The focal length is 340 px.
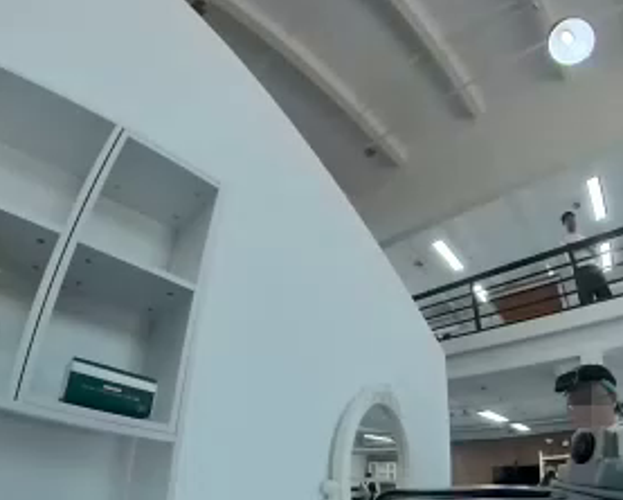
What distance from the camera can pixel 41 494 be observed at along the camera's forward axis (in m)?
0.464

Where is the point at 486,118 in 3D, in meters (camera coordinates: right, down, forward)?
(2.567, -2.050, 4.933)

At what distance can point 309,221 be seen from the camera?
1.633m

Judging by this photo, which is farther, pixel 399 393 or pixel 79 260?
pixel 399 393

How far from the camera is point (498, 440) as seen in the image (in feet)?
19.369

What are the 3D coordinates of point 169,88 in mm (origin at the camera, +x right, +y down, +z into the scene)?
(-535, -655, 1290)

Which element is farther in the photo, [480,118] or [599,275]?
[480,118]

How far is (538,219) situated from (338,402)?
16.875ft

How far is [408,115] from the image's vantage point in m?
5.227

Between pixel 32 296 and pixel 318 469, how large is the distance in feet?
3.456

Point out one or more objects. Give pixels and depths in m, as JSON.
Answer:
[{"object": "tissues", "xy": [109, 388], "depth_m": 0.494}]

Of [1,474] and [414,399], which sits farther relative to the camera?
[414,399]

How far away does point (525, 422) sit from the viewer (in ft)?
18.180

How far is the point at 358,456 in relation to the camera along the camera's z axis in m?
1.202

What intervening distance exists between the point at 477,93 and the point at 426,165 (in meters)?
1.349

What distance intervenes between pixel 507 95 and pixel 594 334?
3.433m

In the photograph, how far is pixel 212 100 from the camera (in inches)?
57.81

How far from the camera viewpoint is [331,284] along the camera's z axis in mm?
1554
